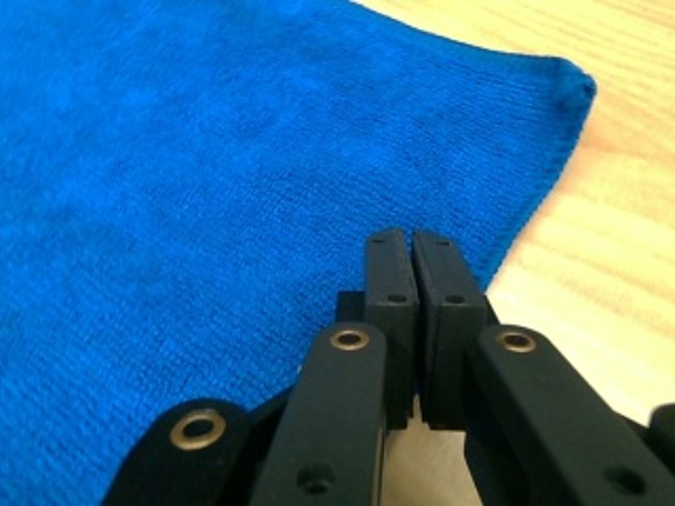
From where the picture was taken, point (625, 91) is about 5.6 inches away.
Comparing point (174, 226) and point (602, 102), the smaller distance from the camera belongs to point (174, 226).
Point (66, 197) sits 4.5 inches from the camera.
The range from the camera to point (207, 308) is 3.8 inches.
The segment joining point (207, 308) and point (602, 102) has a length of 5.3 inches.
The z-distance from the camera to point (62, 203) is 4.5 inches.
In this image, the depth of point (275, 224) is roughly 4.2 inches.
